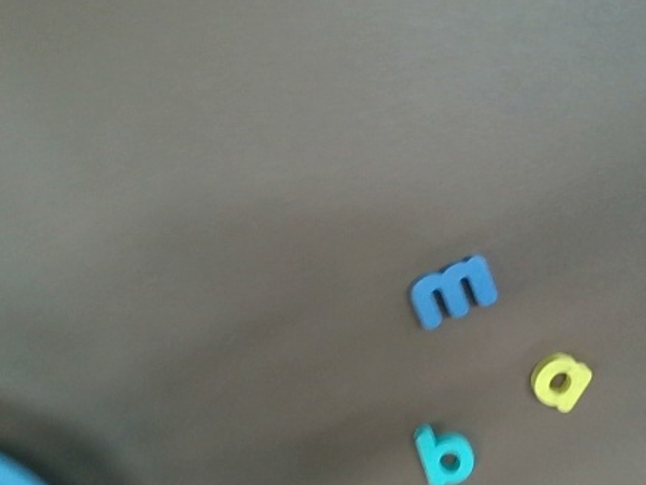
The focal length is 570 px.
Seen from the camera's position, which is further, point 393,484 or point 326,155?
point 393,484

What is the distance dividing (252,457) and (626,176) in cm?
22.1

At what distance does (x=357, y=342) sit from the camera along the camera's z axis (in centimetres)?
26.6

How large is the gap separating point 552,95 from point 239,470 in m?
0.229

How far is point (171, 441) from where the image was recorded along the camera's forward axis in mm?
278

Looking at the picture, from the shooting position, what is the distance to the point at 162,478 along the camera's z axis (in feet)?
0.925

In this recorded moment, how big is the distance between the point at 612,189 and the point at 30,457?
0.303 m

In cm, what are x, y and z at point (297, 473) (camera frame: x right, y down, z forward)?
(-1.3, 11.6, 27.9)

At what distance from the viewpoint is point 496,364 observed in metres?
0.266

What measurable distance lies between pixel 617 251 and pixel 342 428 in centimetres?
15.6

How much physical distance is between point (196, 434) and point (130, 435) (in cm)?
3.2

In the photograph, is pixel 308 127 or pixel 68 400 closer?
pixel 308 127

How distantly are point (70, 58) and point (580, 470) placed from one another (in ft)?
0.997

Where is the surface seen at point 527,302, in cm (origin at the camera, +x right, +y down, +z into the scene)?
(9.6, 2.8, 26.0)

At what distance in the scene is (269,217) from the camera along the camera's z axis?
0.846ft

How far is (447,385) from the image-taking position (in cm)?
26.8

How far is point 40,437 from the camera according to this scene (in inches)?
11.02

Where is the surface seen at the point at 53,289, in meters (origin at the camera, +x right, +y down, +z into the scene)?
(-0.120, 0.022, 0.267)

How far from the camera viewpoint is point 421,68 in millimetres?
244

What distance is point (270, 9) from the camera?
0.243 meters
